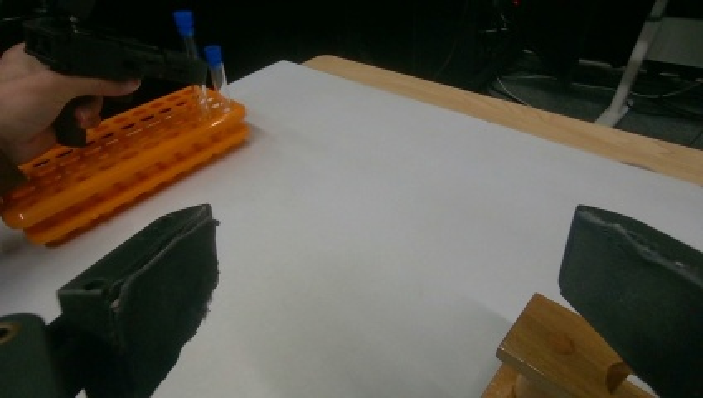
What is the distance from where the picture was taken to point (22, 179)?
31.6 centimetres

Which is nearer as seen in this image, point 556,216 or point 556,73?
point 556,216

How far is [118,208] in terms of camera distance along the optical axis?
1.235 ft

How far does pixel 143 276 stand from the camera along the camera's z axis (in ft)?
0.20

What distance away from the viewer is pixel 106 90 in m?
0.32

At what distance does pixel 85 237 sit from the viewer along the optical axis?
34.6 cm

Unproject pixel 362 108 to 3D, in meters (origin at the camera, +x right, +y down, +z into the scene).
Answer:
(0.015, -0.121, 0.487)

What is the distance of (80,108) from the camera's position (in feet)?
1.07

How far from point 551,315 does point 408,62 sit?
1.57 m

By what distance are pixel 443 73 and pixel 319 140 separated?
1281 millimetres

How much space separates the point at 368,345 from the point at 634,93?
1.93 m

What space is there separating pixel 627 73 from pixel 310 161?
1521 mm

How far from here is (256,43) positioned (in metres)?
1.33

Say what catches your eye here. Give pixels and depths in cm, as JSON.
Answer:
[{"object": "wooden block", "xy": [557, 352], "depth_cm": 14.0}]

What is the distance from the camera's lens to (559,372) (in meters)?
0.14

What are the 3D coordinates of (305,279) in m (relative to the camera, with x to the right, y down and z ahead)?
(-0.035, 0.064, 0.284)

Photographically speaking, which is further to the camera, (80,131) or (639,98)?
(639,98)
